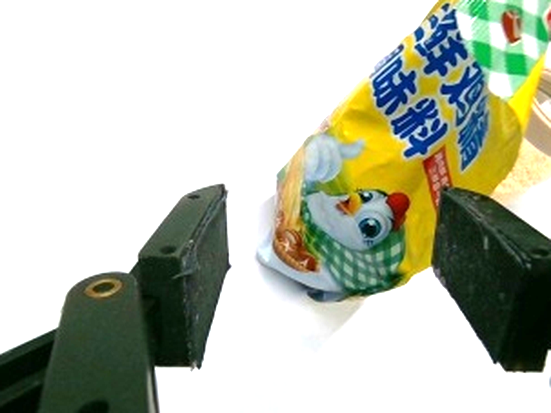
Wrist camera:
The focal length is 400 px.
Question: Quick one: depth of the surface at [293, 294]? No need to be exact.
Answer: 24 cm

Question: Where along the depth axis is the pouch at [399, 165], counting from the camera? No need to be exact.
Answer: 17 cm

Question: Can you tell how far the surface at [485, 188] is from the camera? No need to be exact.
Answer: 14 cm

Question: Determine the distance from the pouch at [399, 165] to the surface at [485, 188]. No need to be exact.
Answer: 4 cm

